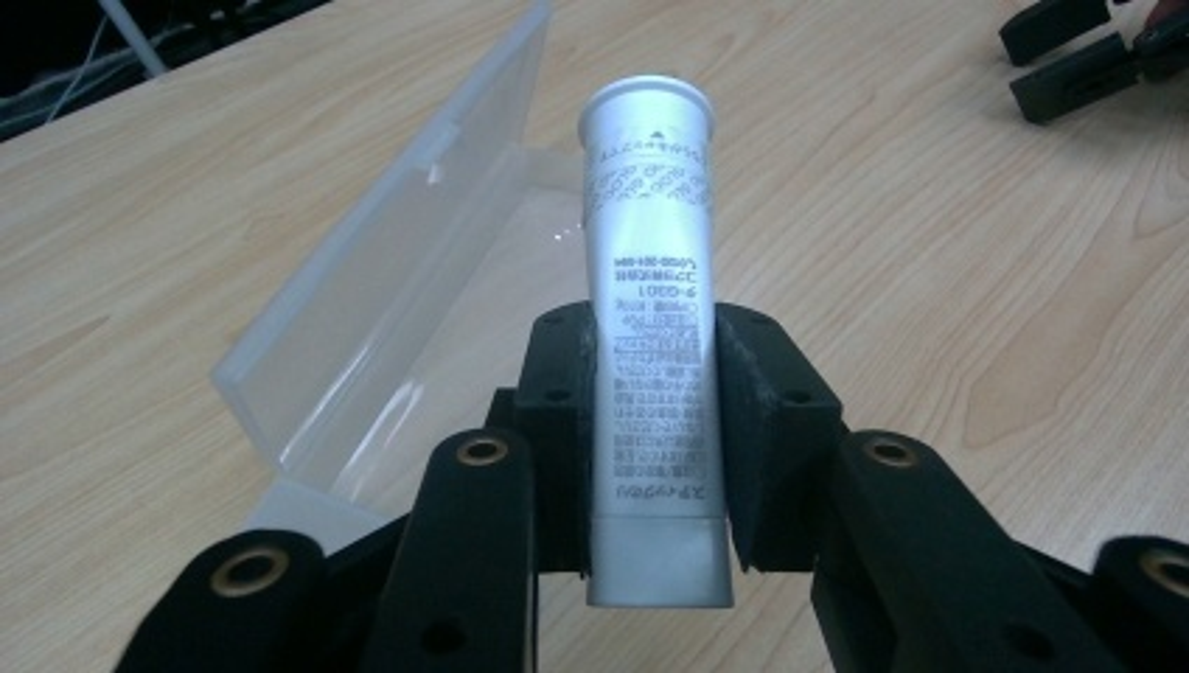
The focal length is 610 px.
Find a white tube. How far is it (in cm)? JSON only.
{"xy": [646, 130], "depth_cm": 11.9}
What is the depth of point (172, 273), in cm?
27.5
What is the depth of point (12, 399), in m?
0.239
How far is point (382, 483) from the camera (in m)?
0.203
